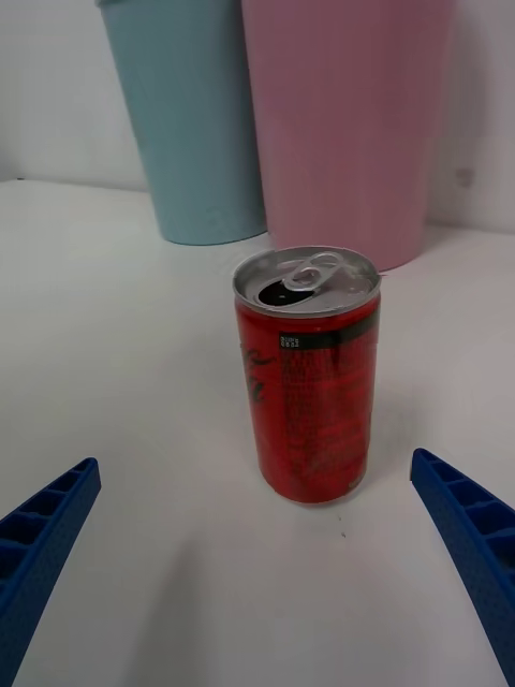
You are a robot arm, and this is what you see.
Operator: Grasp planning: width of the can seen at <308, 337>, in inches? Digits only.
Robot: 1.9
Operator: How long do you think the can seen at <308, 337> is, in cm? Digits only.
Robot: 11.0
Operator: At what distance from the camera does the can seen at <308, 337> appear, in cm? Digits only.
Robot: 13.4
